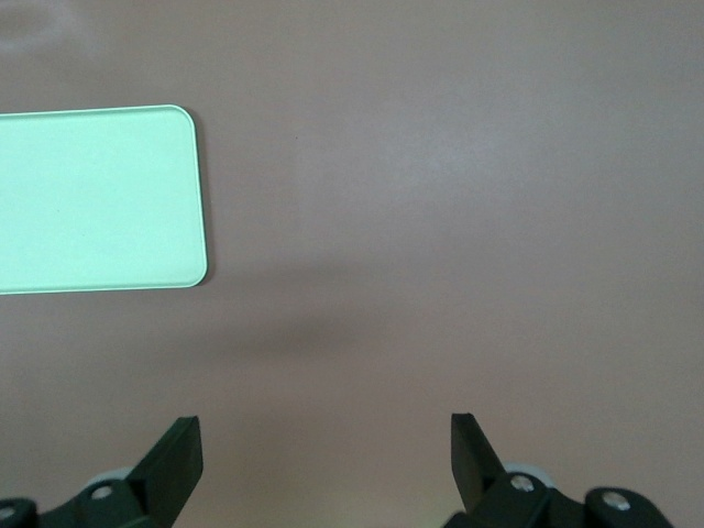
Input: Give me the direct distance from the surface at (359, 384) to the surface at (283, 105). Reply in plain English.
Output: In the real scene, the surface at (359, 384) and the surface at (283, 105) are separated by 431 mm, point to point.
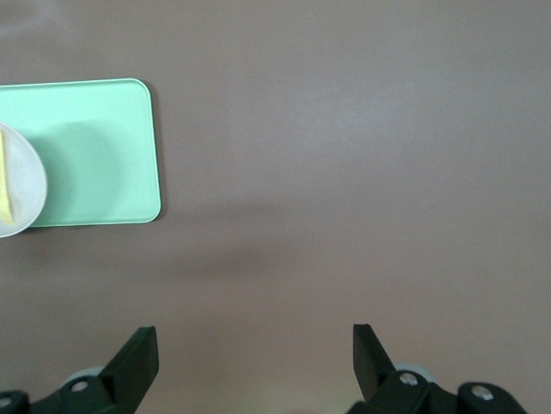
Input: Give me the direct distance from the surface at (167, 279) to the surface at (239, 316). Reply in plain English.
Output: In the real scene, the surface at (167, 279) and the surface at (239, 316) are separated by 164 mm, point to point.
